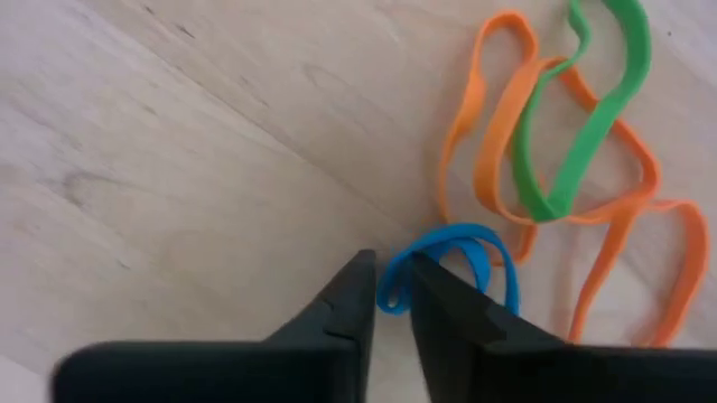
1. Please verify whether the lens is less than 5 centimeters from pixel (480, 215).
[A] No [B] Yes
[A]
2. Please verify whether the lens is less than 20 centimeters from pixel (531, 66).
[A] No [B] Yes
[B]
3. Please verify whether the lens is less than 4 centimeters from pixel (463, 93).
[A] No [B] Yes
[A]
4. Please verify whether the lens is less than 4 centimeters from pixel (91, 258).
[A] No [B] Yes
[A]
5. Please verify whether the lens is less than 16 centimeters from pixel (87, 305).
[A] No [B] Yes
[B]
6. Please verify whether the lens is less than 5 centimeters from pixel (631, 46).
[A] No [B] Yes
[A]
